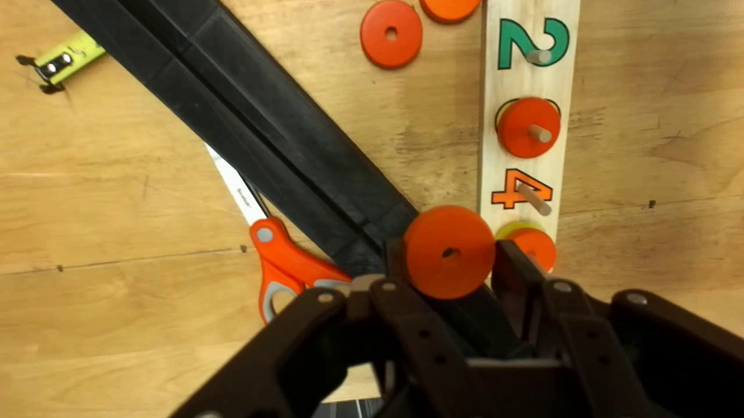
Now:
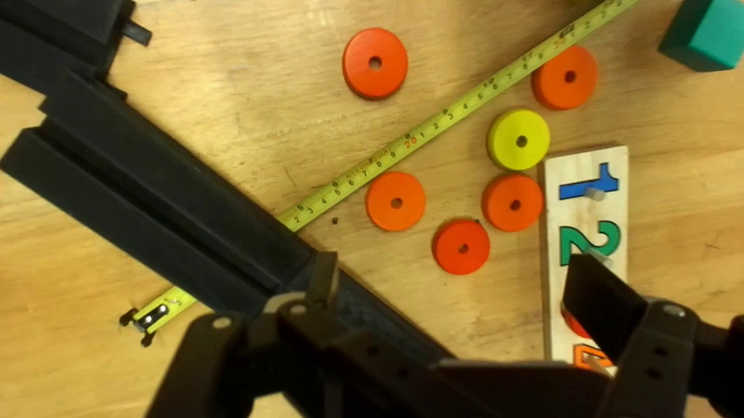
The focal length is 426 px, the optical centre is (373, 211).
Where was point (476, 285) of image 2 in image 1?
[408, 87]
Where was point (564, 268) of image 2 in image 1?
[501, 73]
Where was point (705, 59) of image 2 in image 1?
out of view
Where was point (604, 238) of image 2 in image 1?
[550, 40]
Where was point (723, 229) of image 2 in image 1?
[691, 59]
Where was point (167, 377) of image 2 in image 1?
on the gripper
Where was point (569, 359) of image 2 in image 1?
[500, 186]
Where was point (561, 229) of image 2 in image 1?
[502, 22]
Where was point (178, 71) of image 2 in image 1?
out of view
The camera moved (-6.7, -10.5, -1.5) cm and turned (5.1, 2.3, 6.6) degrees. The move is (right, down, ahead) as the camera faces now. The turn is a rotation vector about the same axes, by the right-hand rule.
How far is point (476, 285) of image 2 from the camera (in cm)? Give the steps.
Match in image 1: (408, 87)
Lens distortion: small
Without the rotation = (408, 87) rotated by (-5.1, -2.3, -6.6) degrees = (378, 125)
Parallax in y = 125 - 285 = -160 px
Pixels from centre = 125 - 211 = -86 px
Depth = (focal length * move down - pixels from centre * move ahead) / parallax = (426 * (-10.5) - (-86) * (-1.5)) / (-160) = (-4473 - 129) / (-160) = -4602 / (-160) = 28.8 cm
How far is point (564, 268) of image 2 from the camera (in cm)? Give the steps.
Match in image 1: (501, 73)
Lens distortion: small
Without the rotation = (501, 73) rotated by (-5.1, -2.3, -6.6) degrees = (466, 103)
Parallax in y = 103 - 268 = -165 px
Pixels from centre = 103 - 211 = -108 px
Depth = (focal length * move down - pixels from centre * move ahead) / parallax = (426 * (-10.5) - (-108) * (-1.5)) / (-165) = (-4473 - 162) / (-165) = -4635 / (-165) = 28.1 cm
